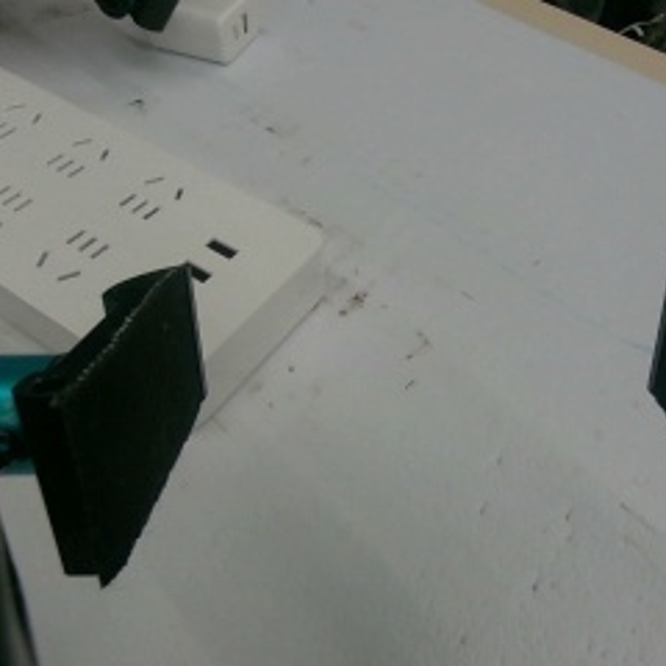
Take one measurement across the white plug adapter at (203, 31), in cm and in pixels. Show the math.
Physical size ≈ 8.0 cm
Edge pixels: (129, 31), (256, 31)
Apparent size = 256 - 129 = 127 px
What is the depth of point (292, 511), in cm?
19.3
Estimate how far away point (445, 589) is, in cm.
18.1
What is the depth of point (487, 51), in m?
0.380
